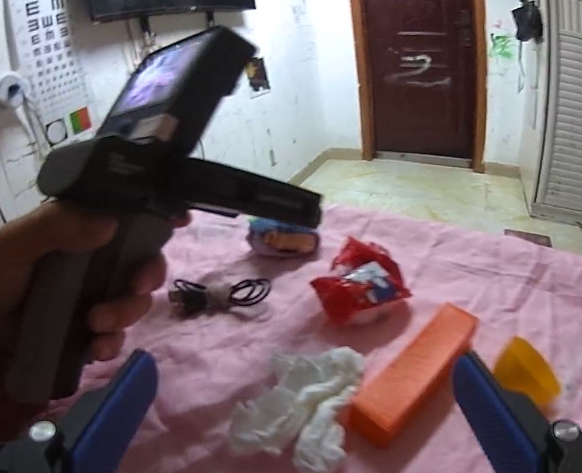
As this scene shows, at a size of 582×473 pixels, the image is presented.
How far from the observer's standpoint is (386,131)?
8.322 feet

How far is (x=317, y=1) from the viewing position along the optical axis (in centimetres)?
216.8

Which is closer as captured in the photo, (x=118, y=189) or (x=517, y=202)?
(x=118, y=189)

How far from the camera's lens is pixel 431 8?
1.967 m

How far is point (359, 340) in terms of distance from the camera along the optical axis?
8.41 inches

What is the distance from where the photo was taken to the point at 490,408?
78mm

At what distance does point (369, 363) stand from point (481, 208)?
6.415 ft

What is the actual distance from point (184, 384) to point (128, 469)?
0.065 m

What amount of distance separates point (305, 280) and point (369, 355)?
88mm

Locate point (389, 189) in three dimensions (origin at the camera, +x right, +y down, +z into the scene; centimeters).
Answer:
(60.8, -29.3, 216.7)

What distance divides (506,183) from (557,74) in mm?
929

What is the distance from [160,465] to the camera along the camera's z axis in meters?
0.150

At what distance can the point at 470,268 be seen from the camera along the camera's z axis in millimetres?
251

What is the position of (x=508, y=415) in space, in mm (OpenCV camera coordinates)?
(54, 44, 70)

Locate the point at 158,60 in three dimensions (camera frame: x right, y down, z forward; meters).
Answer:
(-0.080, -0.106, 0.188)

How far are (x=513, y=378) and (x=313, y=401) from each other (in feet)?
0.325

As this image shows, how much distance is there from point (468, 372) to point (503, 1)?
2491 mm

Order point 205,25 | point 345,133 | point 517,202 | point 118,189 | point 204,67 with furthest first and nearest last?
point 345,133
point 517,202
point 205,25
point 204,67
point 118,189

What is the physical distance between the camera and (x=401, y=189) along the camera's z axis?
214.4 centimetres

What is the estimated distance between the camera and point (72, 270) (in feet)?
0.477

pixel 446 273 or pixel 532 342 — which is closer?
pixel 532 342

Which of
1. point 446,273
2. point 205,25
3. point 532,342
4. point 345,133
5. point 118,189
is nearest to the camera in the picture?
point 118,189
